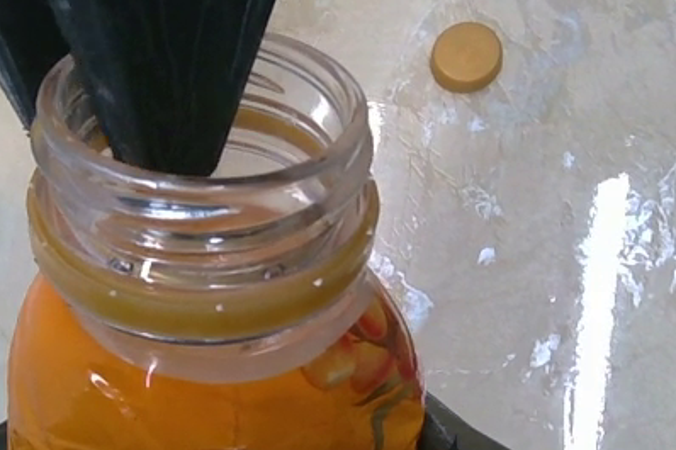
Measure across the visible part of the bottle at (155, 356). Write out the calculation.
True size: about 5.5 cm
Edges: (11, 356), (415, 356)
Size in the image = 415 - 11 = 404 px
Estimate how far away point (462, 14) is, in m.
0.395
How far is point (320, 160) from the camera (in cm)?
7.1
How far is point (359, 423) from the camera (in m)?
0.088
